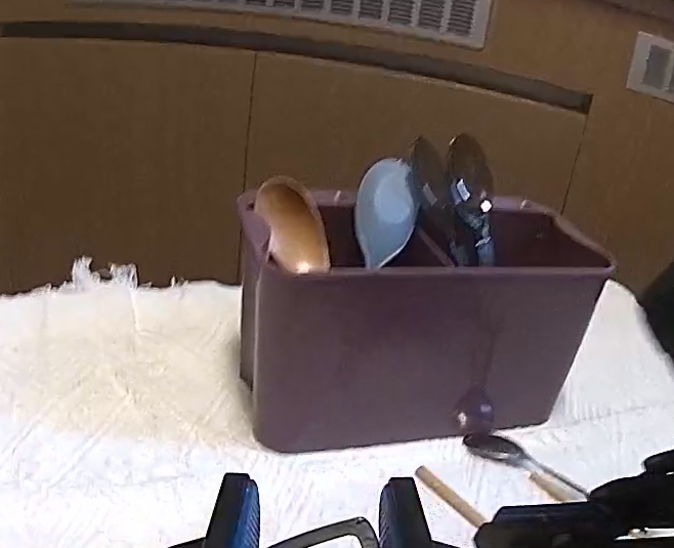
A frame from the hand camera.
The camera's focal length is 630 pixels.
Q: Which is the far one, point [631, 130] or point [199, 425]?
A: point [631, 130]
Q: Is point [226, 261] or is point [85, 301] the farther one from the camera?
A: point [226, 261]
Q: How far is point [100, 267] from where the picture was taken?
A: 100.7 centimeters
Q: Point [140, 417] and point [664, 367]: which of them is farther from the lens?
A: point [664, 367]
